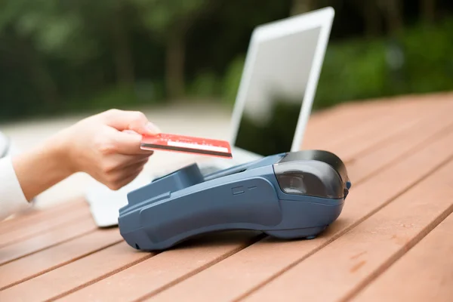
Relative to the camera, the gray plastic casing sits at a depth of six hundred fifty-three millimetres.
The laptop screen appears at a camera distance of nine hundred seventy-two millimetres.
Checking pixel x=259, y=145 against the red credit card, the farther from the camera turns out to be pixel x=259, y=145.
Pixel x=159, y=186 is at a depth of six hundred eighty-four millimetres.
In this image, the depth of pixel x=327, y=167 is roughly six hundred thirty-seven millimetres.
Along the camera's viewing axis, pixel x=267, y=188 is six hundred forty-two millimetres out.
The red credit card at x=186, y=145 and the laptop screen at x=276, y=93 sit about three hundred thirty-four millimetres from each other.
The segment joining the gray plastic casing at x=238, y=200 and pixel x=259, y=145 has a length of three hundred forty-two millimetres.
